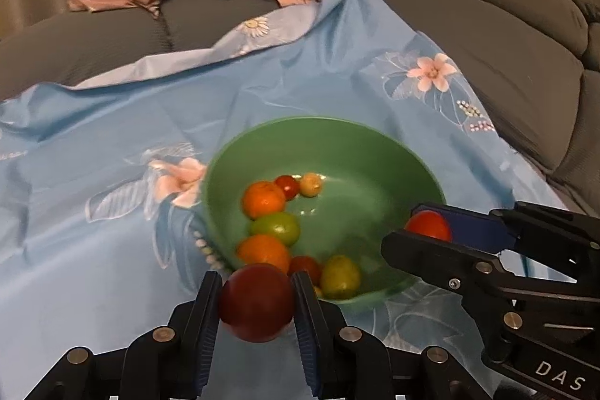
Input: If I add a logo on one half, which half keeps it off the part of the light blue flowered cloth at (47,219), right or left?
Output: right
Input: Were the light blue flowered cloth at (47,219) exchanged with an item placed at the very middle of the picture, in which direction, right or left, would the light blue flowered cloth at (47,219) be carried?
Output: right
